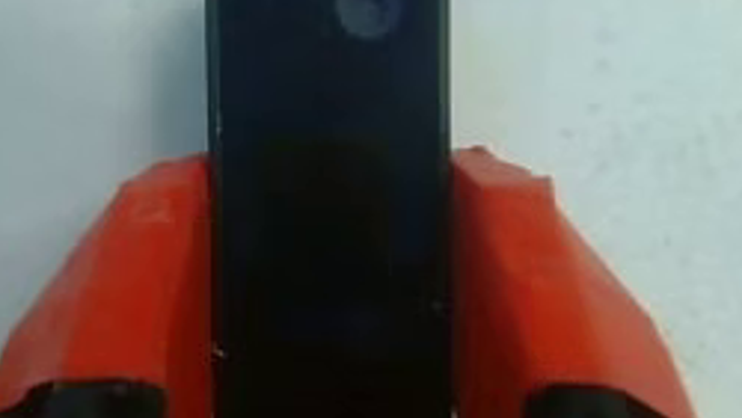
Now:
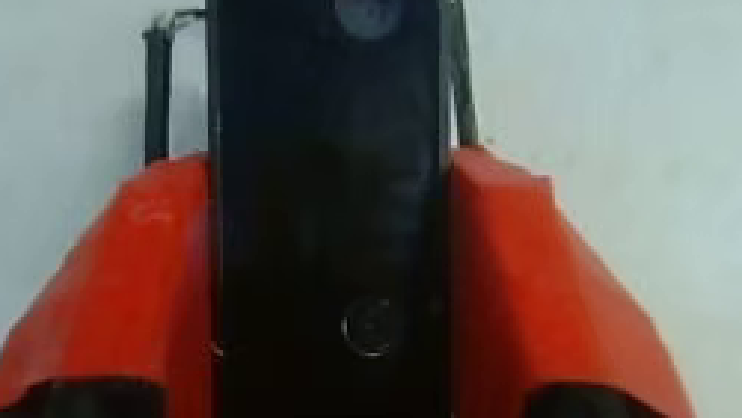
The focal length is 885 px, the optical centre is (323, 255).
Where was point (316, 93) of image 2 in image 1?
moved
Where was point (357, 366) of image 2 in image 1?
moved
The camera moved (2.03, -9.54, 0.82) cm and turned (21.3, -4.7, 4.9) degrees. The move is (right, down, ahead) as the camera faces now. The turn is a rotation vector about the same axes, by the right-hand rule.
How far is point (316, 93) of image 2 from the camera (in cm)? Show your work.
In image 1: it moved, so can't triangulate
Depth by eye ≈ 10.9 cm
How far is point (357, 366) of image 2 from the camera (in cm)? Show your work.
In image 1: it moved, so can't triangulate
Depth by eye ≈ 11.0 cm
